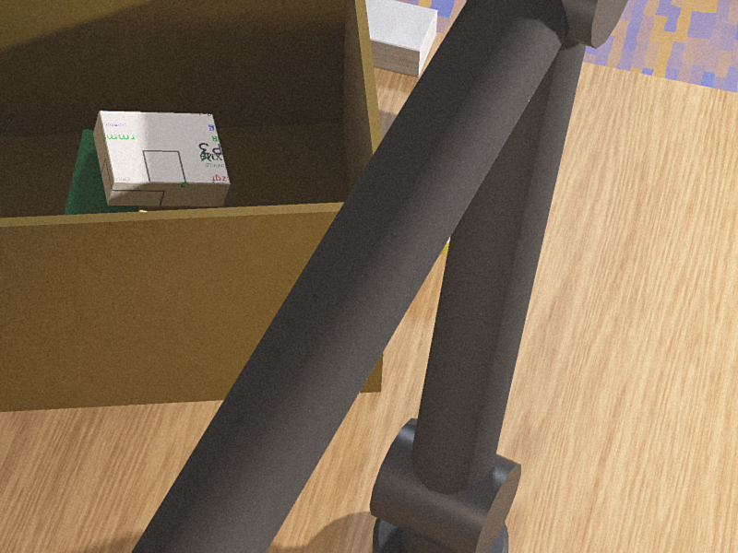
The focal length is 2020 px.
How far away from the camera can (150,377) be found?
1559 millimetres

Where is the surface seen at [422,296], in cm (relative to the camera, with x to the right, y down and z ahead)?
(4.4, 1.6, 166.2)

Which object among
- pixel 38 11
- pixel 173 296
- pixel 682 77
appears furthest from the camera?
pixel 682 77

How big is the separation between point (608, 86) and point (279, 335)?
2.812ft

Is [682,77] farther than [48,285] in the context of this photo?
Yes

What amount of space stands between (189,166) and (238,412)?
0.561m

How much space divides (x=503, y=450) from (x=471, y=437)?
0.219 meters

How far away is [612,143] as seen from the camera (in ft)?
5.831

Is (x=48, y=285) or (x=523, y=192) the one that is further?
(x=48, y=285)

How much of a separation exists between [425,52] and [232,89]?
196mm

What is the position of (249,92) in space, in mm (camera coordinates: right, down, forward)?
(-103, -159, 1741)

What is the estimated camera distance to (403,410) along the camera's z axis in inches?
62.52

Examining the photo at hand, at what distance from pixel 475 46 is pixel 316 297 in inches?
6.58

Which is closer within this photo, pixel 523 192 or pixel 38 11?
pixel 523 192

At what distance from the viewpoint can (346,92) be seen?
1713 millimetres

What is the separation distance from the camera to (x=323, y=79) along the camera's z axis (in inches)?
68.35

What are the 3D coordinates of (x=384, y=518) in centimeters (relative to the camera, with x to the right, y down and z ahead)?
(1.1, 17.1, 142.4)

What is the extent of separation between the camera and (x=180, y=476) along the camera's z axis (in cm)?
101.4

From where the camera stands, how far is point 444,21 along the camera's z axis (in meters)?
2.980

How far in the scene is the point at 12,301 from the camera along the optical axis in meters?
1.473

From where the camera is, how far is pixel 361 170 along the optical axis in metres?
1.586

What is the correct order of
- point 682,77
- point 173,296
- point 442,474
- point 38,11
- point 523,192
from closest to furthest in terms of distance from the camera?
1. point 523,192
2. point 442,474
3. point 173,296
4. point 38,11
5. point 682,77

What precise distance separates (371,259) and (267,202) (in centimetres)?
68.6
